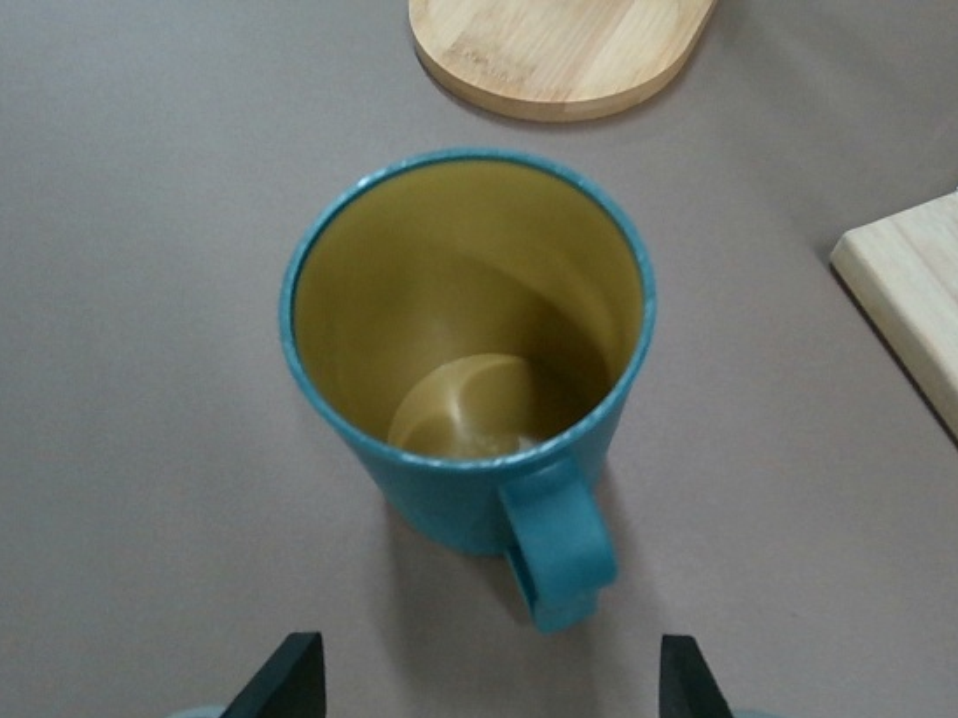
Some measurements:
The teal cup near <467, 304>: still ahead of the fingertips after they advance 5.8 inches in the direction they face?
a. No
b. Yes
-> a. No
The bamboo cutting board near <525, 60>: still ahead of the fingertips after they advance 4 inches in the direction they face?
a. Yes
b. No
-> a. Yes
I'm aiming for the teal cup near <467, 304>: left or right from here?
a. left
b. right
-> a. left
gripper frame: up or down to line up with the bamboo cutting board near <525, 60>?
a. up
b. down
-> a. up
